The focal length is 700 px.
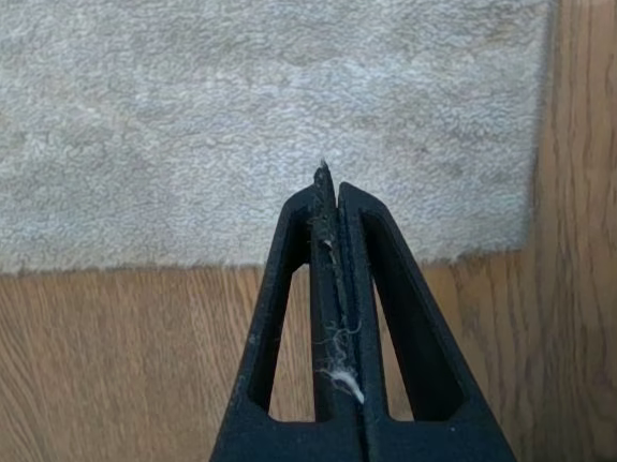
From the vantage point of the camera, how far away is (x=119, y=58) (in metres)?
0.42

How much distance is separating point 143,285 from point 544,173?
0.926ft

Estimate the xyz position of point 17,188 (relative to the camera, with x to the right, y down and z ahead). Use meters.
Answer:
(-0.192, -0.028, 0.452)

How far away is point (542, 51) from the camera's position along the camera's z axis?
425 millimetres

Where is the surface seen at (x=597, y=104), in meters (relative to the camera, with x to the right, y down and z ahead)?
(0.180, -0.079, 0.446)

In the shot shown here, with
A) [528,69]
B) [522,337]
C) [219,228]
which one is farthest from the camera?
[522,337]

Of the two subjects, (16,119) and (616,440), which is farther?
(616,440)

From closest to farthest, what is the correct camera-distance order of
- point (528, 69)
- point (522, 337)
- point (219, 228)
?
point (528, 69) → point (219, 228) → point (522, 337)

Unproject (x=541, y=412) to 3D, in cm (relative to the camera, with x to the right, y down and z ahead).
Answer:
(17.7, 13.9, 53.7)

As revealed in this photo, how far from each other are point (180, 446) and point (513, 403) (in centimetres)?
25.9

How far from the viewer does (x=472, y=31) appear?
1.341ft

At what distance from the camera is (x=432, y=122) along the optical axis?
1.396ft

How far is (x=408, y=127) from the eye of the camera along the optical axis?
0.43 meters

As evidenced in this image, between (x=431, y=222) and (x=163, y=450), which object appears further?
(x=163, y=450)

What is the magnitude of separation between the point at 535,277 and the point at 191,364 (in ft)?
0.84

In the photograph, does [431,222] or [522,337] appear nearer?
[431,222]

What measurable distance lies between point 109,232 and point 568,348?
0.34 metres

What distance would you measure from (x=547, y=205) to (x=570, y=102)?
0.226 feet

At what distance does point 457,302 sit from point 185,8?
270 millimetres

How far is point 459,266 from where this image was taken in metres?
0.49

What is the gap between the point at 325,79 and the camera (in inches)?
16.57

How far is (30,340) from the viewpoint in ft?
1.66

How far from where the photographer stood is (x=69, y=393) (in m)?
0.53
